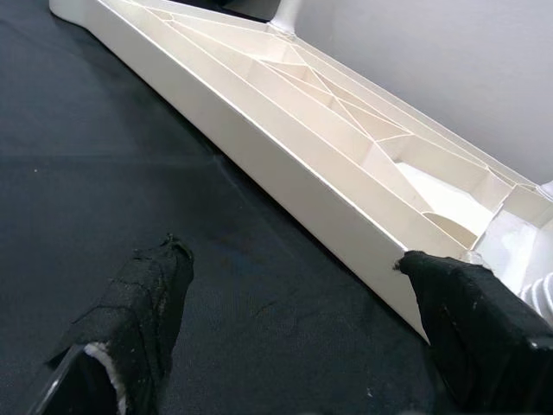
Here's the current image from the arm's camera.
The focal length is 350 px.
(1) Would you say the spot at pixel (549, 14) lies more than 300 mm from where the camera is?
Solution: Yes
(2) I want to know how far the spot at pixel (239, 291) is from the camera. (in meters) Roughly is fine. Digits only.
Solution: 0.19
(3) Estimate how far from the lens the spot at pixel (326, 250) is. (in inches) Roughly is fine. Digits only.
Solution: 9
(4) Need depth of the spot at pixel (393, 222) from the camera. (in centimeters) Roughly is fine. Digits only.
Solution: 21
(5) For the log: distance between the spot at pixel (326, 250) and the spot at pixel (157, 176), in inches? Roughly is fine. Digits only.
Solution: 5
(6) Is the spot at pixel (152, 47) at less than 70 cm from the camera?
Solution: Yes
